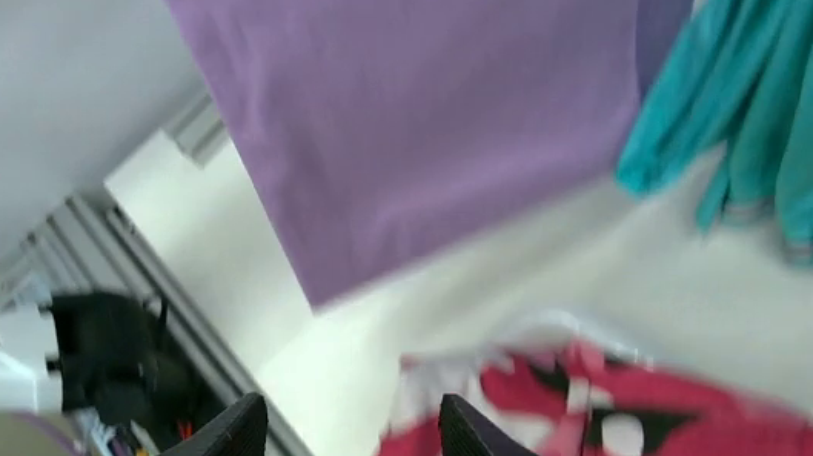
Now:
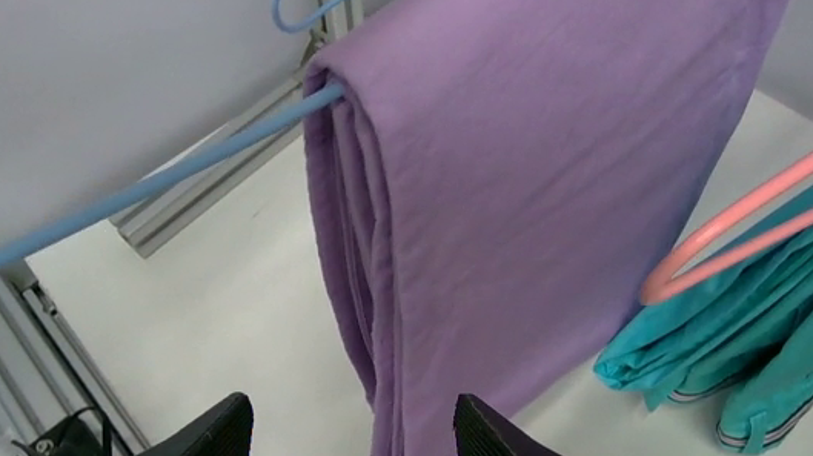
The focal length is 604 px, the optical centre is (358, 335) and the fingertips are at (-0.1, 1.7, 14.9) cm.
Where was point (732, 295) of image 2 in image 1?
[730, 43]
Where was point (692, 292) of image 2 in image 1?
[690, 47]
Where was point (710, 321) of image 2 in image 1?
[714, 82]
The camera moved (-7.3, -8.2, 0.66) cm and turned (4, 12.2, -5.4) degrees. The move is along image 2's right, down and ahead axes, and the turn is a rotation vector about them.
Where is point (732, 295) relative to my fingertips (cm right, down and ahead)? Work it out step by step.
In image 1: (730, 43)
Lens distortion: small
Without the rotation = (730, 43) rotated by (-4, -12.2, 5.4) degrees = (584, 145)
Shift in y = 145 - 295 = -150 px
Pixels from centre = 145 - 335 = -190 px
Depth = (focal length · move down - pixels from centre · move ahead) / shift = (604 · (-8.2) - (-190) · 0.66) / (-150) = (-4952.8 - (-125.4)) / (-150) = -4827.4 / (-150) = 32.2 cm
Right of the camera ≈ 20.2 cm
Down from the camera ≈ -2.1 cm
Offset = (right, down, depth) - fingertips = (20.2, -2.1, 32.2) - (-0.1, 1.7, 14.9) = (20.3, -3.8, 17.3) cm
Between the fingers? no
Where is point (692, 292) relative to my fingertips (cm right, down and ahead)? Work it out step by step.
In image 1: (690, 47)
Lens distortion: small
Without the rotation = (690, 47) rotated by (-4, -12.2, 5.4) degrees = (552, 143)
Shift in y = 143 - 292 = -149 px
Pixels from centre = 143 - 335 = -192 px
Depth = (focal length · move down - pixels from centre · move ahead) / shift = (604 · (-8.2) - (-192) · 0.66) / (-149) = (-4952.8 - (-126.72)) / (-149) = -4826.08 / (-149) = 32.4 cm
Right of the camera = (x - centre x) · depth / focal length = (692 - 358) · 32.4 / 604 = 17.9 cm
Down from the camera = (y - centre y) · depth / focal length = (292 - 335) · 32.4 / 604 = -2.3 cm
Offset = (right, down, depth) - fingertips = (17.9, -2.3, 32.4) - (-0.1, 1.7, 14.9) = (18.0, -4.0, 17.5) cm
Between the fingers? no
